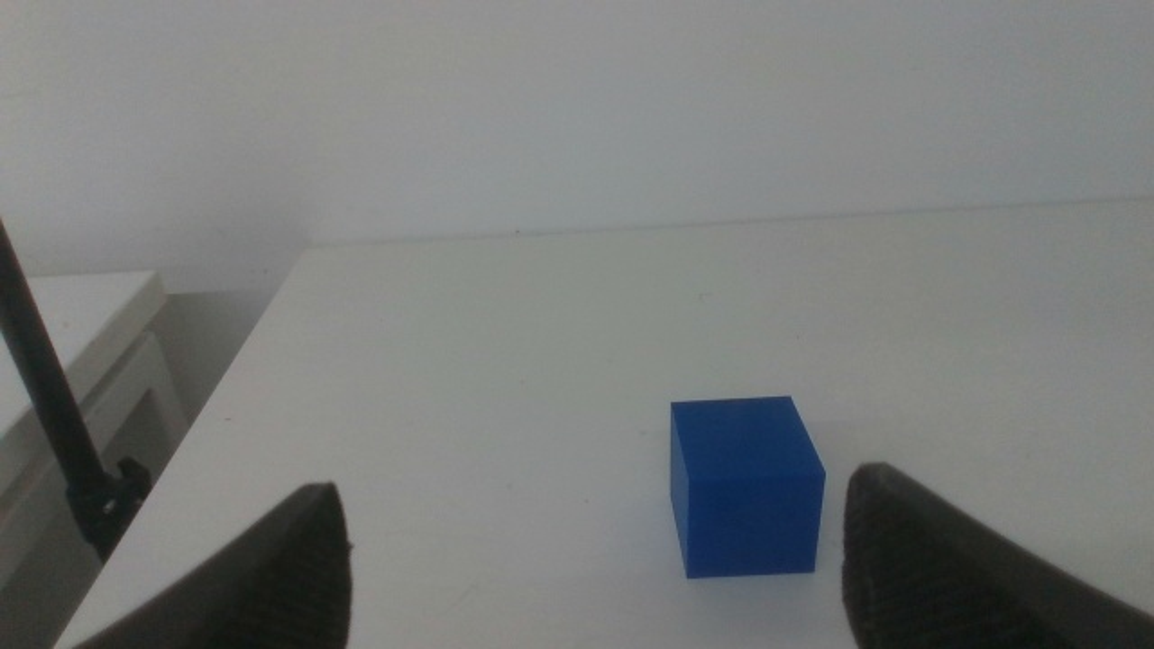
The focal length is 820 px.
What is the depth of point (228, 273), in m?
0.638
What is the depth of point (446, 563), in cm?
33.7
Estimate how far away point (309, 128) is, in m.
0.587
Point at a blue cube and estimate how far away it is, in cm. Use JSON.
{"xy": [747, 475], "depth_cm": 29.3}
